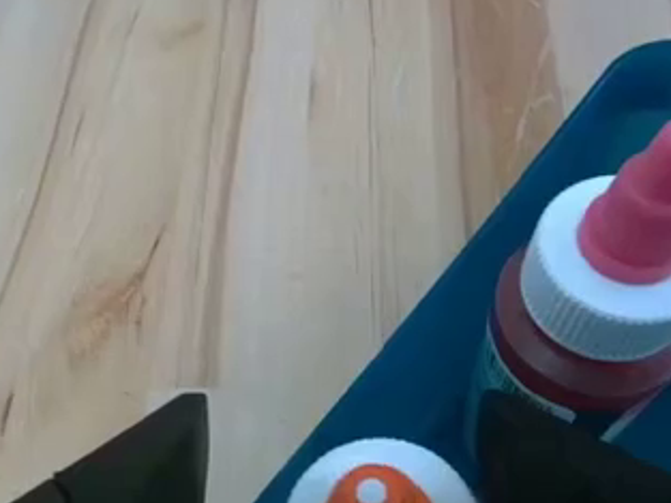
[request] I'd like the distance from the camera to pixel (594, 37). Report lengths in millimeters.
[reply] About 265 mm.
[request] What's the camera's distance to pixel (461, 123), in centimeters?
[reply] Somewhere near 24.9 cm.
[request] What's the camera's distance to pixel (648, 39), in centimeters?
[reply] Roughly 26.3 cm from the viewpoint.
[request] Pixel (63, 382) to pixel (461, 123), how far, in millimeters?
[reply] Around 159 mm.
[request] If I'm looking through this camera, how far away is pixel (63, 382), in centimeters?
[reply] Close to 20.7 cm.
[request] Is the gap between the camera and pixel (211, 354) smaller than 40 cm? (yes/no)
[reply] yes
